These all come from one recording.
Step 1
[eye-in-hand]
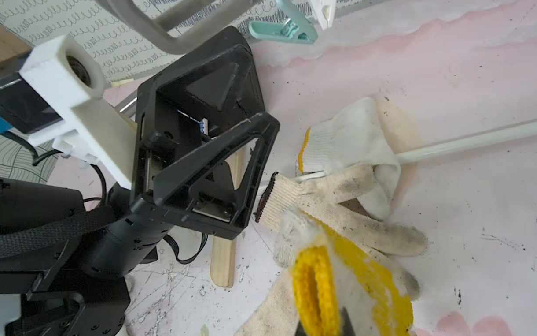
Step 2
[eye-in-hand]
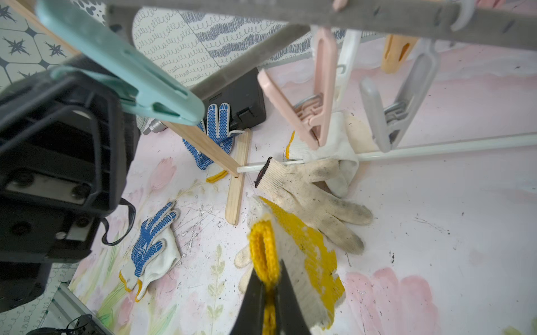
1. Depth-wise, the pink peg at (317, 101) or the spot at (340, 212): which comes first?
pink peg at (317, 101)
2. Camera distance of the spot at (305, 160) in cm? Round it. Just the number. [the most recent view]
35
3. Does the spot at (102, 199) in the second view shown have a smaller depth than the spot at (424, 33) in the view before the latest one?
Yes
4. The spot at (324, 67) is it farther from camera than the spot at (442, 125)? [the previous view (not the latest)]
Yes
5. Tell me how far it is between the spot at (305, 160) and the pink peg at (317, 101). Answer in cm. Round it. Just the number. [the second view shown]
25
